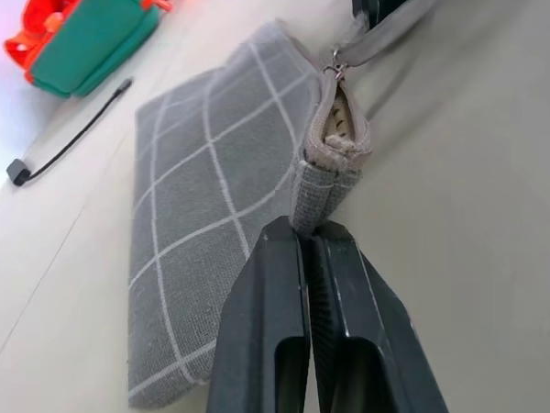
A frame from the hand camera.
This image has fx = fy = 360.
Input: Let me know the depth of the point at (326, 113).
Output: 8.0 centimetres from the camera.
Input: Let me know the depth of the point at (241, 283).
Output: 6.9 centimetres from the camera.
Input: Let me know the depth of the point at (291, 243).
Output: 7.4 centimetres from the camera.
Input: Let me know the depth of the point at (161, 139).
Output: 22.9 centimetres from the camera.
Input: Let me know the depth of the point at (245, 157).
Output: 16.7 centimetres from the camera.
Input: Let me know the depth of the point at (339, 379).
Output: 6.3 centimetres from the camera.
